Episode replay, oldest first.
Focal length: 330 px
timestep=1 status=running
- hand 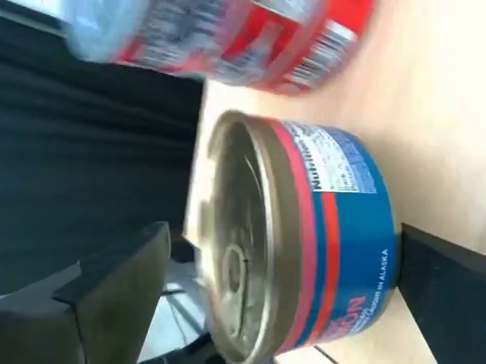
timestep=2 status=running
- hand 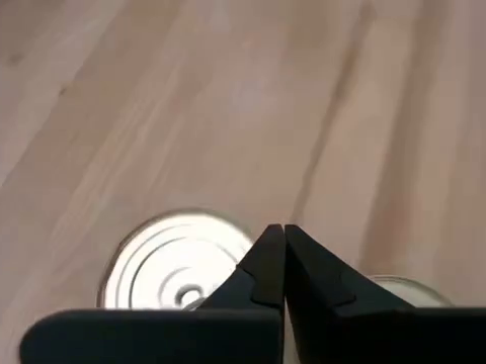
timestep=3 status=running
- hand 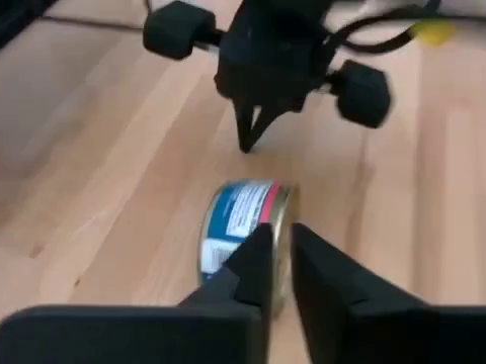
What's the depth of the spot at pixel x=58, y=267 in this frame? 26.0 centimeters.
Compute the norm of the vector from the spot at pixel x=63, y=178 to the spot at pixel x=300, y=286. 29.5 centimeters.
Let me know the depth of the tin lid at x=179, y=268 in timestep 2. 20.4 centimeters.
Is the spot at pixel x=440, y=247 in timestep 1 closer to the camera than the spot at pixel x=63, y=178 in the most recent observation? Yes.
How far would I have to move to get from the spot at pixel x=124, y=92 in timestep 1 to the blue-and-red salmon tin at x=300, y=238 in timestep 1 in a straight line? 102.6 centimeters.
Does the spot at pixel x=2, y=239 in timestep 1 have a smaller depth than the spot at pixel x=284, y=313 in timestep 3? No.
